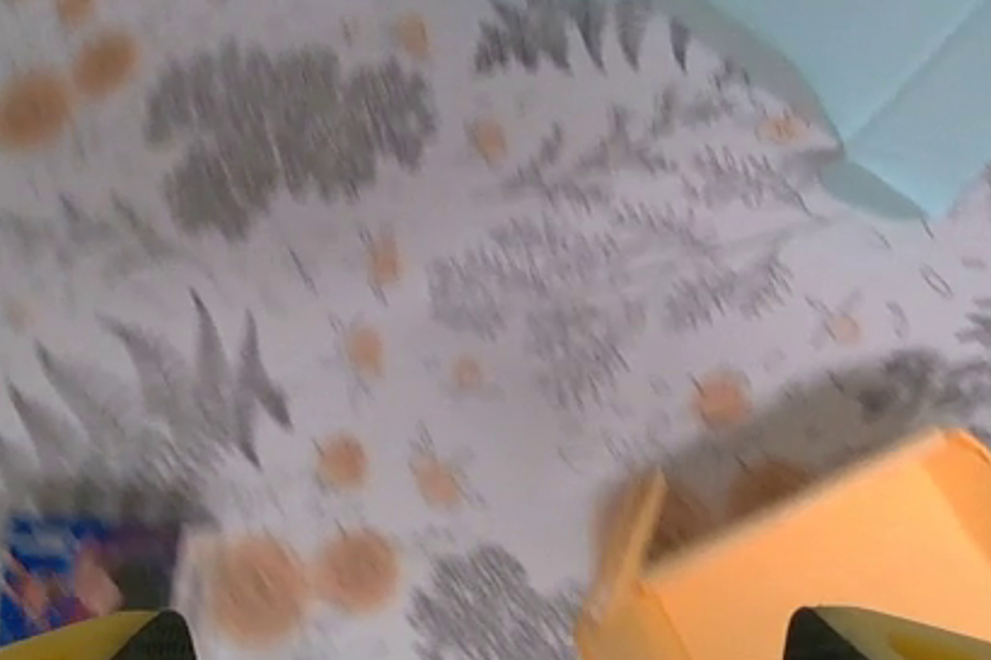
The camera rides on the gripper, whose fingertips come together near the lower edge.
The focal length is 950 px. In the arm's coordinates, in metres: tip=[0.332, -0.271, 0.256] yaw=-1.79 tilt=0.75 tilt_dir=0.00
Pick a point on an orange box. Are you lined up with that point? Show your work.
Orange box: at (922, 535)
Going straight down, the gripper lands at: (616, 597)
Gap right in the image ≈ 0.097 m
Gap up in the image ≈ 0.016 m
Image right, in the arm's axes = (cos(yaw), sin(yaw)) = (cos(-1.79), sin(-1.79)) = (-0.217, -0.976)
Image up, in the arm's axes = (-sin(yaw), cos(yaw)) = (0.976, -0.217)
Move = gap right × image right + gap up × image up = 0.097 × (-0.217, -0.976) + 0.016 × (0.976, -0.217) = (-0.005, -0.098) m
Target = tip + move = (0.332, -0.271) + (-0.005, -0.098) = (0.327, -0.369) m
Distance to move = √((-0.005)² + (-0.098)²) = 0.098 m
Lined up (within 0.02 m)? 0.098 ≥ 0.02, so no
